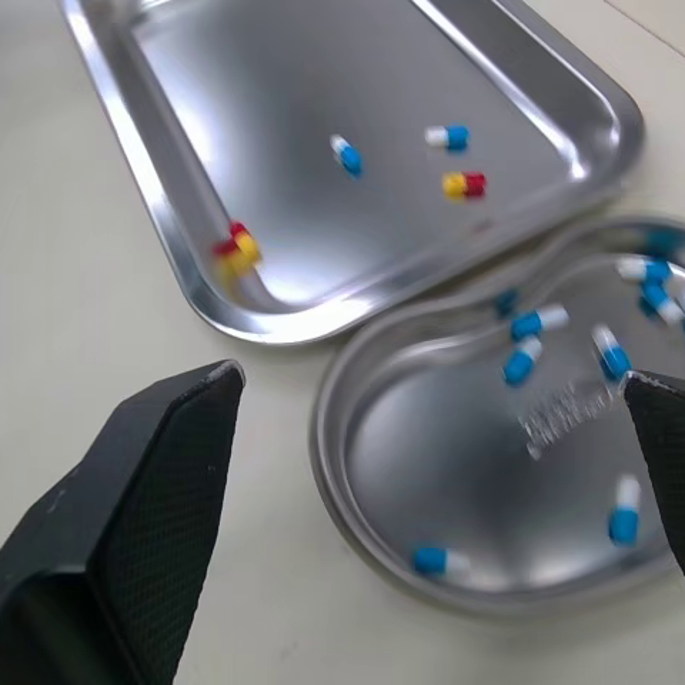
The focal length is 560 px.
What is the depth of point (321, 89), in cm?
30.4
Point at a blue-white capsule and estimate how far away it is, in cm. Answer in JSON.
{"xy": [625, 514], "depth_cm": 18.1}
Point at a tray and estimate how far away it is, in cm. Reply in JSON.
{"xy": [219, 156], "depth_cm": 28.7}
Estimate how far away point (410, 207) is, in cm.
26.2
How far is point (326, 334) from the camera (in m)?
0.206
